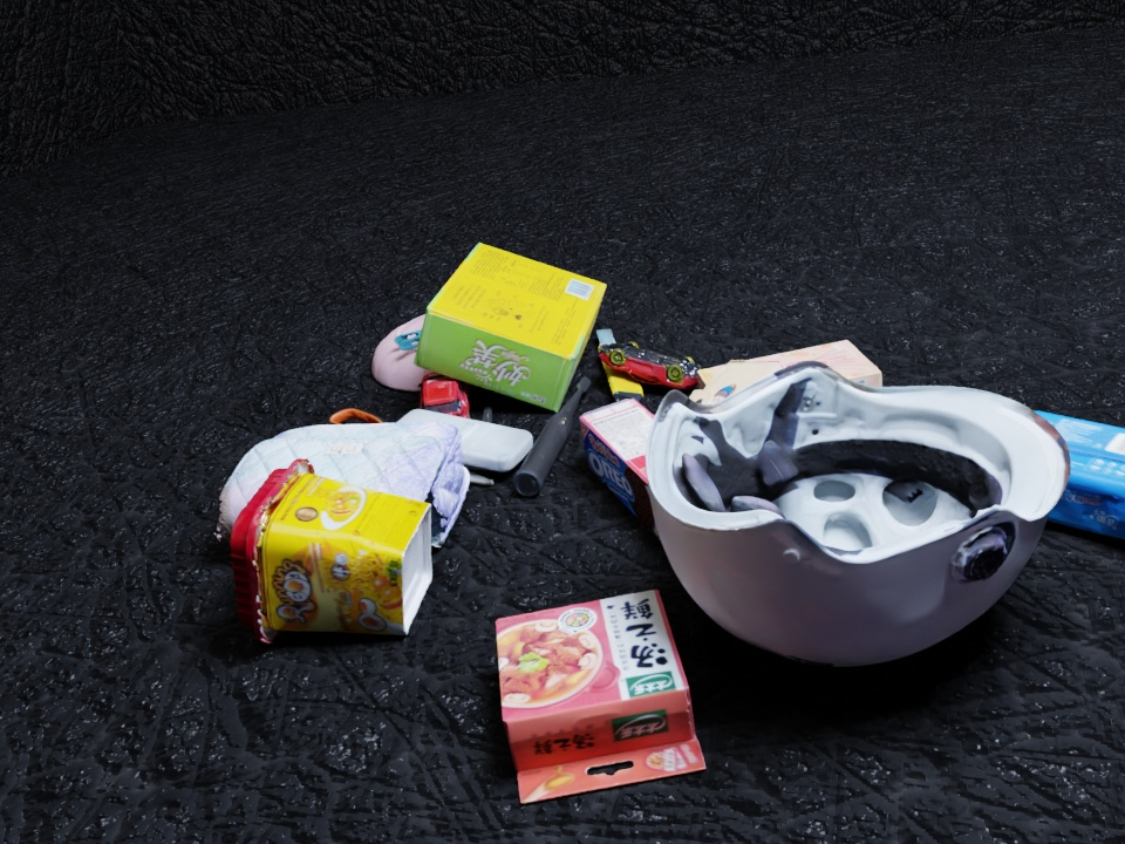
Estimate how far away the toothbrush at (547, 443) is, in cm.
101.9
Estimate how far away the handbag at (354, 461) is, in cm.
92.5
